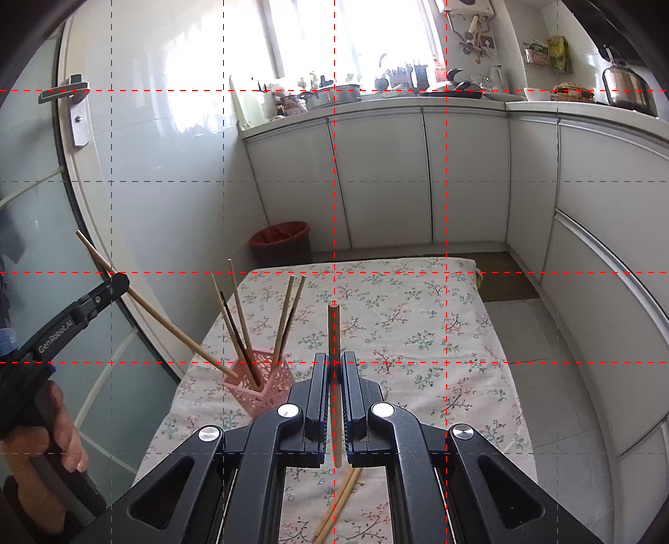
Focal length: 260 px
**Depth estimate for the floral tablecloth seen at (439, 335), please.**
About 43.5 cm.

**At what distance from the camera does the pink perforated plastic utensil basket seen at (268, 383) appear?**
About 30.2 cm.

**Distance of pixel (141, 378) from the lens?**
About 40.5 cm.

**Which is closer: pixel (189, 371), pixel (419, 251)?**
Pixel (189, 371).

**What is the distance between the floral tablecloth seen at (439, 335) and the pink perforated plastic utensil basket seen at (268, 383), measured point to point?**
About 30.5 cm.

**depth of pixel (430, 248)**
About 118.9 cm.

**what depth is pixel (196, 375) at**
About 45.4 cm.

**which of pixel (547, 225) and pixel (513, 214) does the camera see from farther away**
Pixel (513, 214).

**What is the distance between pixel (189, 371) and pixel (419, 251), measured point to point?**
About 110.1 cm.

